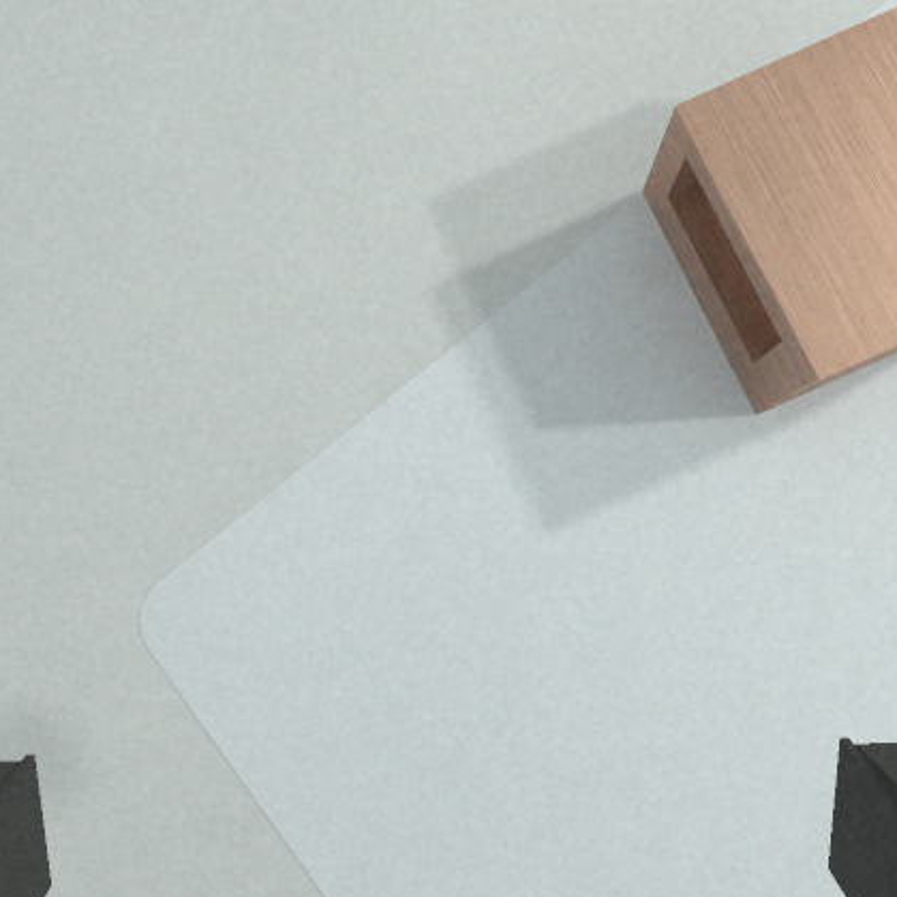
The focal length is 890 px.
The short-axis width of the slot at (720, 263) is 2 cm.
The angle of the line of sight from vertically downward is 8°.
